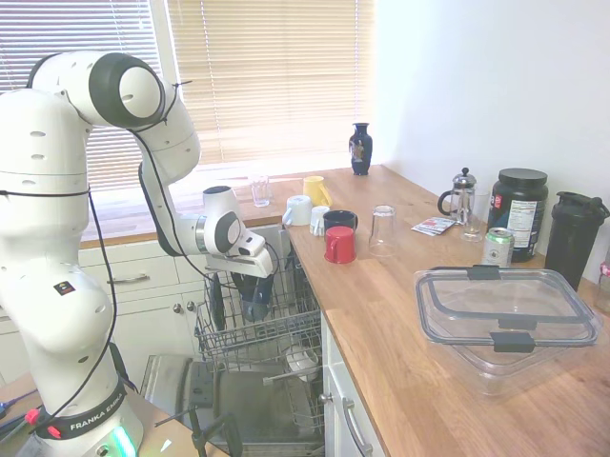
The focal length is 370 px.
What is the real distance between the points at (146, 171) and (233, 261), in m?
0.362
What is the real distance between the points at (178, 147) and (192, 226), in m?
0.217
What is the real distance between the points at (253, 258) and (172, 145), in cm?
37.6
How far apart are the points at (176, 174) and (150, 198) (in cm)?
12.2
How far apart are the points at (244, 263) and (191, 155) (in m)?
0.368
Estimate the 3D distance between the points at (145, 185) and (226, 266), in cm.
34.3
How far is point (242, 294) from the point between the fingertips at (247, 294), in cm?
1.5
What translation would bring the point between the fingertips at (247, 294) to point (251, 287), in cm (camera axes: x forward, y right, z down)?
-1.8, 1.4, -2.5
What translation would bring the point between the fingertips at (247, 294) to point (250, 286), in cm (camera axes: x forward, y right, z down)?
-2.6, 1.2, -2.9
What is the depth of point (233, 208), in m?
0.917
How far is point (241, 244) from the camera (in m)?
0.958
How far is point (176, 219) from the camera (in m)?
0.875
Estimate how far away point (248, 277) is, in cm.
104.3
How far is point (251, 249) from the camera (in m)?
0.949
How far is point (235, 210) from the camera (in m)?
0.925
